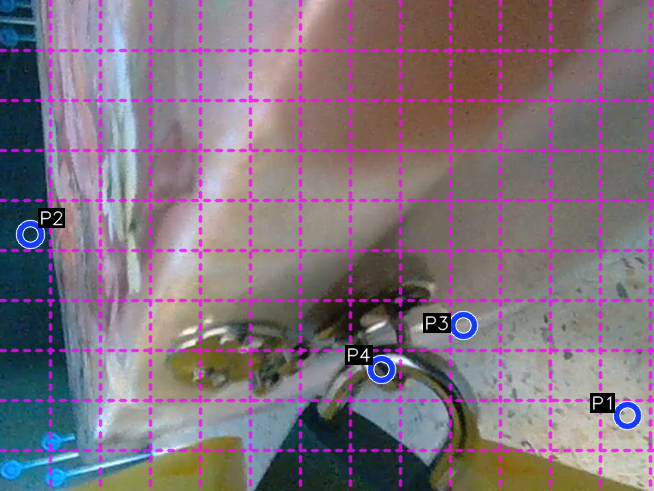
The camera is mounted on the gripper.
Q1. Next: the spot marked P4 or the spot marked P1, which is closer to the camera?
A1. the spot marked P4

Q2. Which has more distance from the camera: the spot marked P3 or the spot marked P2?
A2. the spot marked P2

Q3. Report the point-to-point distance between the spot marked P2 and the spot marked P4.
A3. about 61.5 cm

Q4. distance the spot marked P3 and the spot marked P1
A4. about 3.7 cm

